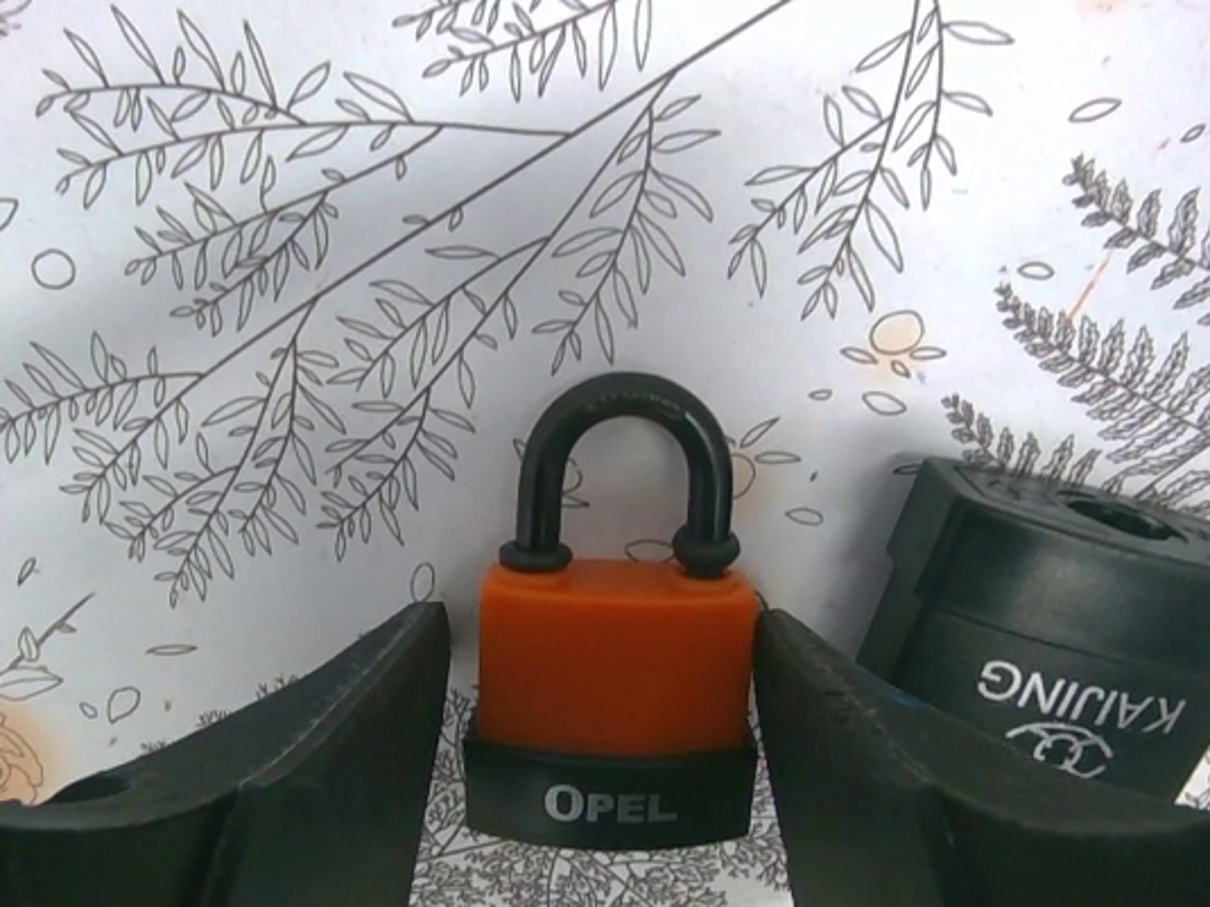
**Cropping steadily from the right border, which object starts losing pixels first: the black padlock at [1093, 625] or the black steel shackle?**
the black padlock

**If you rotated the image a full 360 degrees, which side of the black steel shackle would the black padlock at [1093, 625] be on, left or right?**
right

